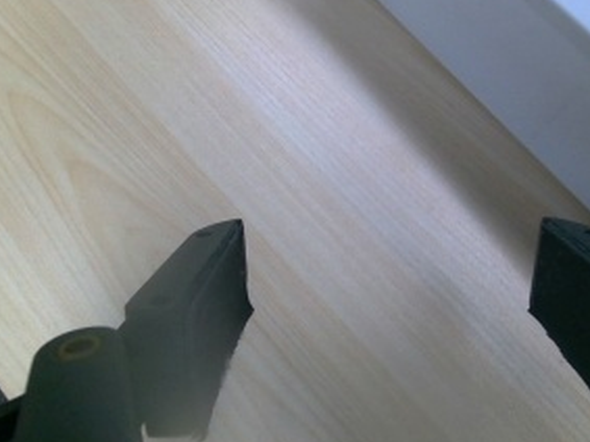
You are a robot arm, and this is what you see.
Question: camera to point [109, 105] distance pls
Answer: 0.193 m

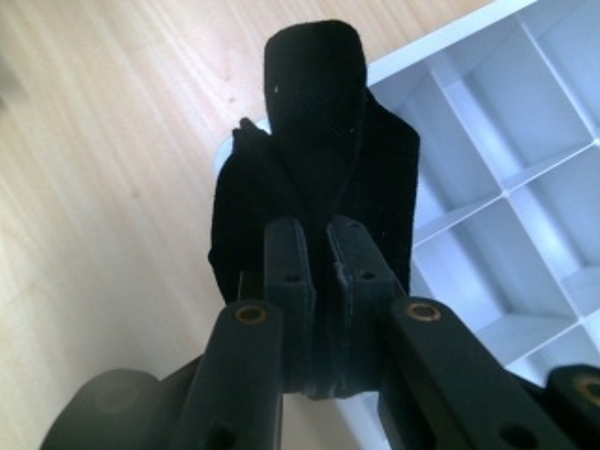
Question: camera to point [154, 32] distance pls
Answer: 0.258 m

